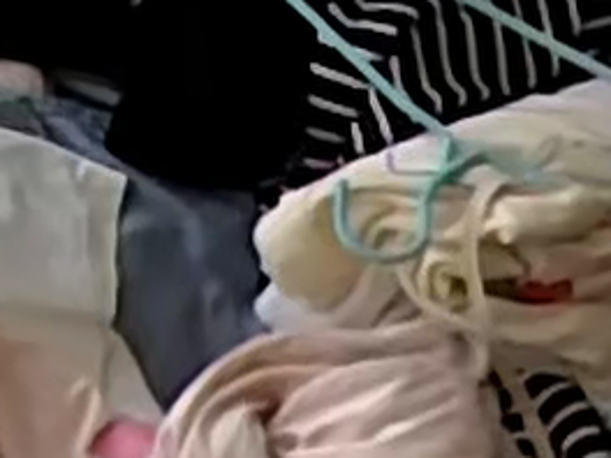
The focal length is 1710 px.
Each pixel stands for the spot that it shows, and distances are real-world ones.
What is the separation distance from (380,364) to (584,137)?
19.6 cm

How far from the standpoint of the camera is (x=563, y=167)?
919mm

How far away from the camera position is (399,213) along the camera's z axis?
0.90 m

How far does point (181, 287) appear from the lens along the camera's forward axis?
98.6 centimetres

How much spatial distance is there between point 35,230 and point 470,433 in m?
0.28

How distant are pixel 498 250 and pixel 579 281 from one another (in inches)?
2.30

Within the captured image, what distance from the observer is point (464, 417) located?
2.759ft

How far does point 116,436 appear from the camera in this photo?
0.87m

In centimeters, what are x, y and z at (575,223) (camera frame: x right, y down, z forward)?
(14.3, -0.3, 90.8)

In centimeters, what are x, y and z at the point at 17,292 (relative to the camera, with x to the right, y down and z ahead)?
(-15.4, 3.4, 91.4)

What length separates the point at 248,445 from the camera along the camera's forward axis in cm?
82.0

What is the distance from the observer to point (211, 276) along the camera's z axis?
98.6 centimetres

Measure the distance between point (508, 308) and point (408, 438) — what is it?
0.13m

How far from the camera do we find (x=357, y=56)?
38.17 inches

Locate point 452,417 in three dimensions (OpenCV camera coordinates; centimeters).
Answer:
(7.2, 9.2, 83.4)

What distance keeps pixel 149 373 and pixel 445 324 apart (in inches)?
6.87

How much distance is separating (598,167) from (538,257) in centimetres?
6.5

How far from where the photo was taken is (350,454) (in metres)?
0.82
